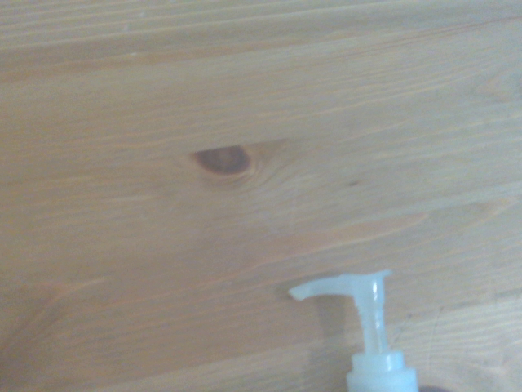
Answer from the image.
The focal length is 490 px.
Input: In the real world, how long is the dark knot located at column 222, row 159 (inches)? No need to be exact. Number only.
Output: 1
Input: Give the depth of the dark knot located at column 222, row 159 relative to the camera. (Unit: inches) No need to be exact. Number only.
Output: 9
